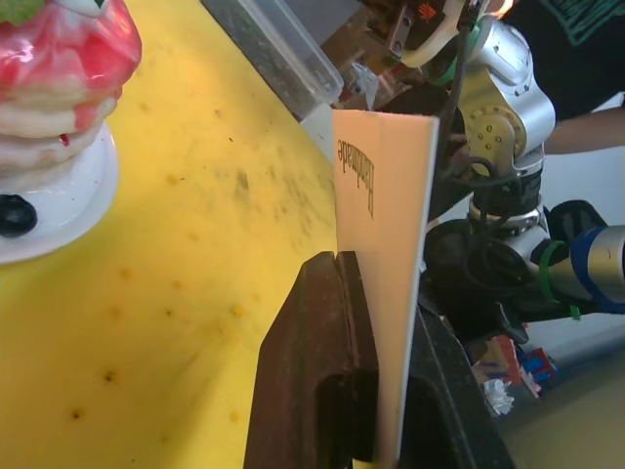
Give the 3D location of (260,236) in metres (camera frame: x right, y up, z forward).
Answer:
(-0.035, -0.001, 0.248)

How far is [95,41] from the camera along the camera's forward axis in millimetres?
113

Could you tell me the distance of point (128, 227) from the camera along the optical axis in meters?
0.17

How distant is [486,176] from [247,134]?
0.22 m

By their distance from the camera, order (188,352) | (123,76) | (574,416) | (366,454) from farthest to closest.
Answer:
1. (574,416)
2. (188,352)
3. (123,76)
4. (366,454)

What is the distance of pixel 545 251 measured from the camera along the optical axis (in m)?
0.34

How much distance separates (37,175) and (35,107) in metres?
0.03

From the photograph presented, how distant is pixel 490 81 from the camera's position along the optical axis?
0.30 m

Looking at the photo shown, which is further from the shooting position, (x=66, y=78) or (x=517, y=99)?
(x=517, y=99)

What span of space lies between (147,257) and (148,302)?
0.02 m

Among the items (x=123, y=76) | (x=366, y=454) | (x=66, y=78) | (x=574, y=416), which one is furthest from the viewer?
(x=574, y=416)

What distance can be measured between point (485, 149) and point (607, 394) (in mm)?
212

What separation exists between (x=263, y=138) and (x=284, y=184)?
0.05m

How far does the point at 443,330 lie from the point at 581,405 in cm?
19.4

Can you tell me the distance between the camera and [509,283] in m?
0.36

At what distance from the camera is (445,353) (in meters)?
0.07

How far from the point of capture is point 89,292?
14.3 centimetres

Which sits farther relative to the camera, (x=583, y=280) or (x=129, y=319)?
(x=583, y=280)

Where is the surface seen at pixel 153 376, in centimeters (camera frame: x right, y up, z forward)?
(-6.1, -5.4, 14.4)

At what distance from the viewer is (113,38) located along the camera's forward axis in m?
0.12

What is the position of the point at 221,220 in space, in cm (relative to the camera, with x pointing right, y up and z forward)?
(-5.5, 0.9, 22.6)

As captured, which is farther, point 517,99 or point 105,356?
point 517,99

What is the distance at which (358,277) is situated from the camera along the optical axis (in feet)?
0.24
